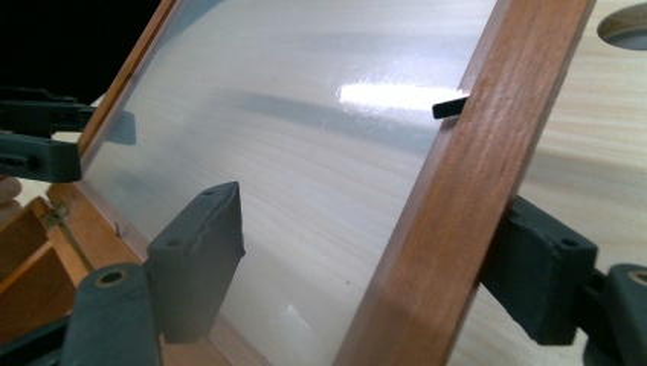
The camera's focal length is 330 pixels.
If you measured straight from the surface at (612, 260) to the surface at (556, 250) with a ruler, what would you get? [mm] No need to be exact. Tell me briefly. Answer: approx 90 mm
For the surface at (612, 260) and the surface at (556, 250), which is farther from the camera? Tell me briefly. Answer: I think the surface at (612, 260).
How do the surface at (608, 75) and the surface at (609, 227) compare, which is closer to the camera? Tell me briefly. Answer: The surface at (609, 227) is closest.
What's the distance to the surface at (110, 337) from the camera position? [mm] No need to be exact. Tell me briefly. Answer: 50 mm, roughly.
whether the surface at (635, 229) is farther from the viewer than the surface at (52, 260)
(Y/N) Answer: N.
